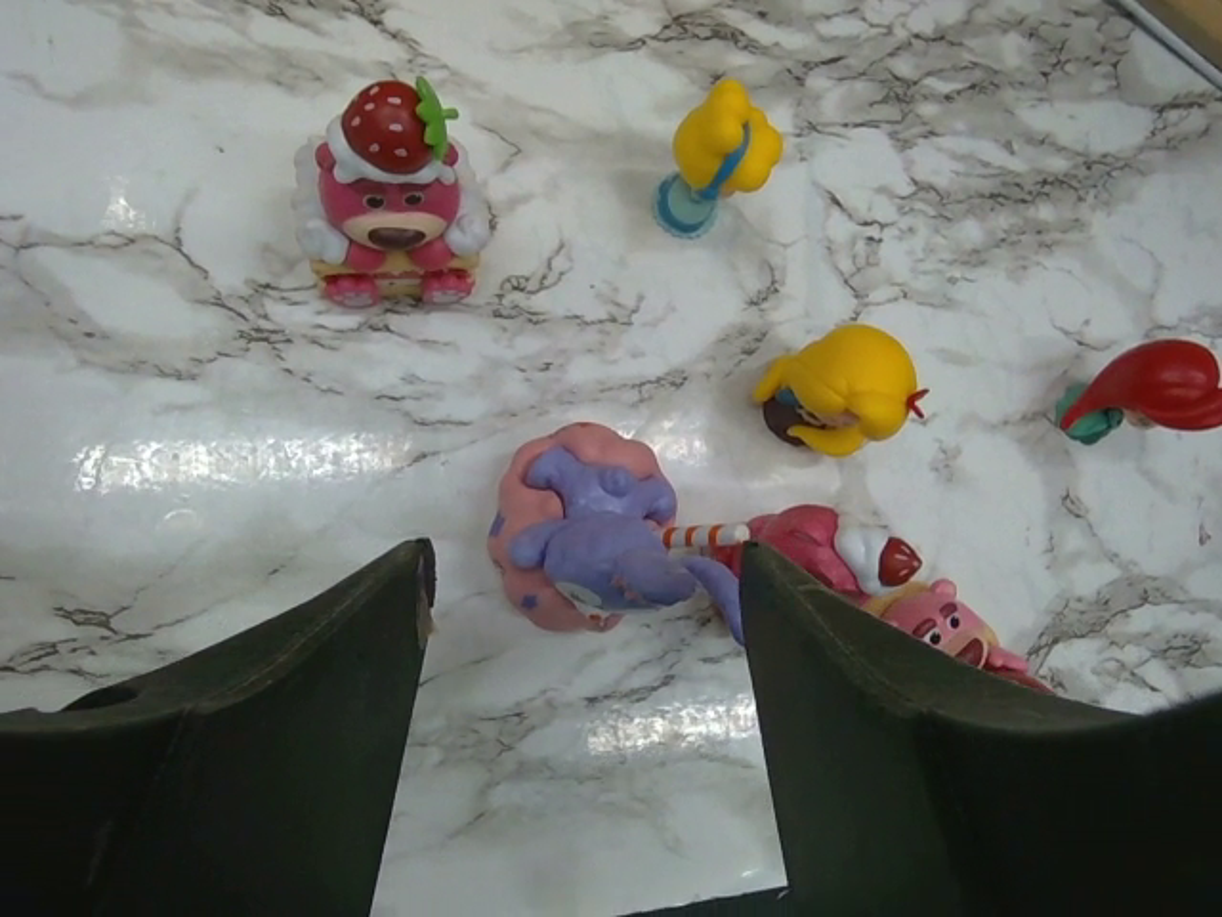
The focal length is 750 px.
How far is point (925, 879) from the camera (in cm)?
6.5
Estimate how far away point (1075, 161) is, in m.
0.32
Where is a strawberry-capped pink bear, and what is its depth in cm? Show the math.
Pixel: (388, 190)
Edges: (294, 198), (475, 187)
Size in pixels = sqrt((475 - 294)^2 + (198 - 187)^2) = 181 px
Actual size ≈ 4.9 cm
Distance = focal length * actual size / size in pixels = 750 * 4.9 / 181 = 20.3 cm
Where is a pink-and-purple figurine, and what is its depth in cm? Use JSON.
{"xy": [583, 533], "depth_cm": 19.7}
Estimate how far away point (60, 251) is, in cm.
21.3
